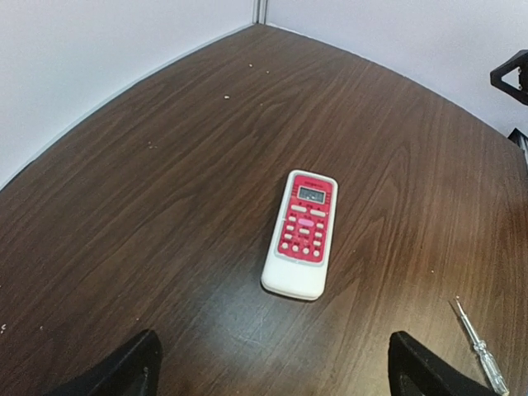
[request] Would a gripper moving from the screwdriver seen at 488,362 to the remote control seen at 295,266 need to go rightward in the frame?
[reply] no
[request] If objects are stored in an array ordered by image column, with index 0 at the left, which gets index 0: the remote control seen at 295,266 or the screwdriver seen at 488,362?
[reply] the remote control
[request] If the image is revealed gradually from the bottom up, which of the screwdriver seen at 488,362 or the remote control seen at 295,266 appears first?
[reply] the screwdriver
